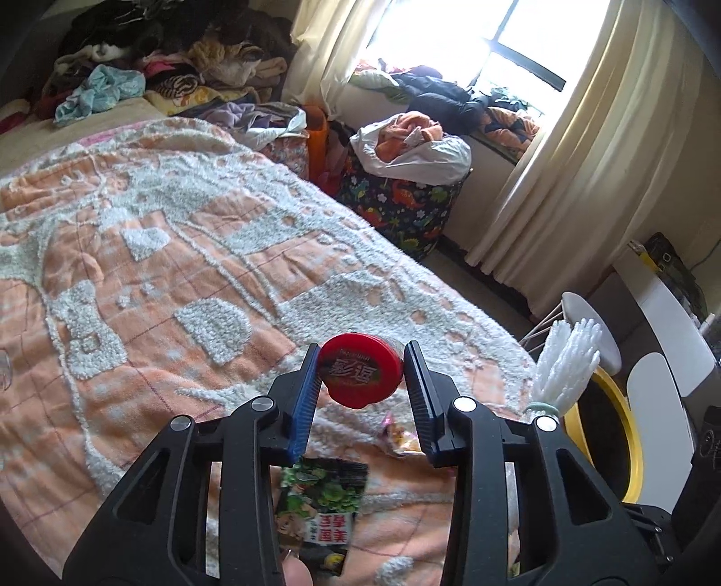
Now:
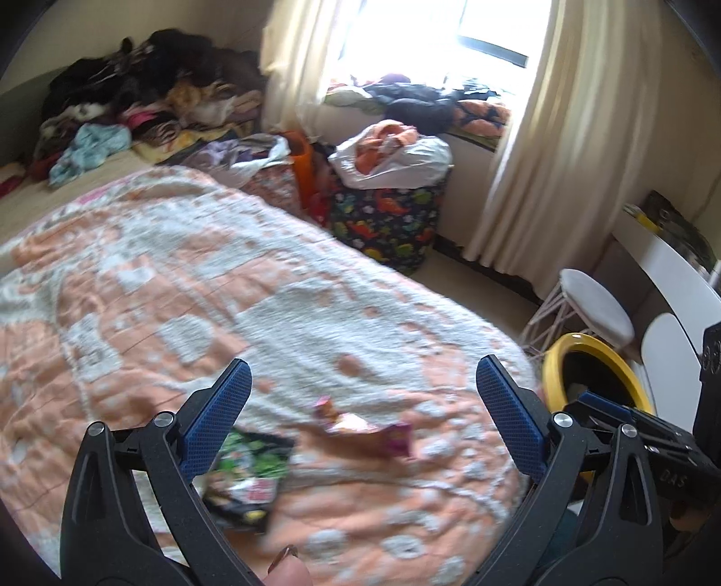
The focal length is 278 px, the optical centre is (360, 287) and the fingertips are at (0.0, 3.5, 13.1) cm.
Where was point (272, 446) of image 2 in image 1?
[338, 474]
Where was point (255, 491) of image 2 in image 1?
[330, 530]
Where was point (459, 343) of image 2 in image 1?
[497, 359]
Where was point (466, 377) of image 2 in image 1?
[504, 394]
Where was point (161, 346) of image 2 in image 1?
[182, 338]
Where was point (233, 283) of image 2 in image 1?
[273, 264]
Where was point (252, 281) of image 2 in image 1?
[296, 265]
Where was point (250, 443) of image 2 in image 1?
[313, 471]
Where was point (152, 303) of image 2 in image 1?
[169, 276]
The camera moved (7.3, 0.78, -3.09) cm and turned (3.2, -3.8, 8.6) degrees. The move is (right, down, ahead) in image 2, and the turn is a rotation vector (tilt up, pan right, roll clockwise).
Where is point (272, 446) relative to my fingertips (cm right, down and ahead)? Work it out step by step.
Same point in image 1: (338, 474)
Lens distortion: too large to triangulate
Estimated depth ≈ 16.0 cm
Right of the camera ≈ -6.0 cm
Down from the camera ≈ 10.9 cm
From the fingertips = (right, down, depth) - fingertips = (-6.0, 10.9, 16.0) - (0.0, 3.5, 13.1) = (-6.0, 7.4, 2.9) cm
Would the fingertips close on that exact spot? no
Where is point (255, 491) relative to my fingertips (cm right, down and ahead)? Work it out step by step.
Same point in image 1: (330, 530)
Lens distortion: too large to triangulate
Estimated depth ≈ 12.4 cm
Right of the camera ≈ -6.2 cm
Down from the camera ≈ 12.3 cm
From the fingertips = (right, down, depth) - fingertips = (-6.2, 12.3, 12.4) - (0.0, 3.5, 13.1) = (-6.2, 8.8, -0.7) cm
Would the fingertips close on that exact spot? no
